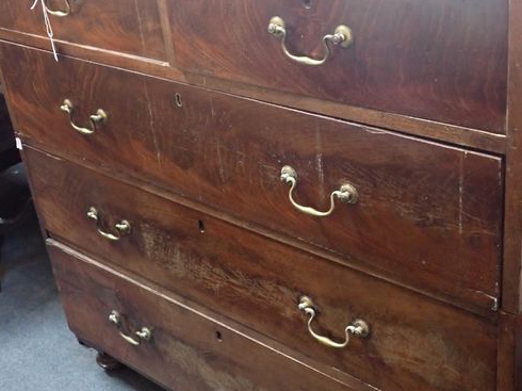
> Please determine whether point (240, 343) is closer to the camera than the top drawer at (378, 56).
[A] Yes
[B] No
[B] No
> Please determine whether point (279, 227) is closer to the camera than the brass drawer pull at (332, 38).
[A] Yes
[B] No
[B] No
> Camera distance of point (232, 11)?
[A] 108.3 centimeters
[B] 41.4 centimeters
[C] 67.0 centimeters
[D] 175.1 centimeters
[D] 175.1 centimeters
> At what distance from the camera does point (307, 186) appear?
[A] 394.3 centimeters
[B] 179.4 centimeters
[B] 179.4 centimeters
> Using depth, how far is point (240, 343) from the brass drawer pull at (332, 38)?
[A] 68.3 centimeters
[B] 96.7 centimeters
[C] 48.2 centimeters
[A] 68.3 centimeters
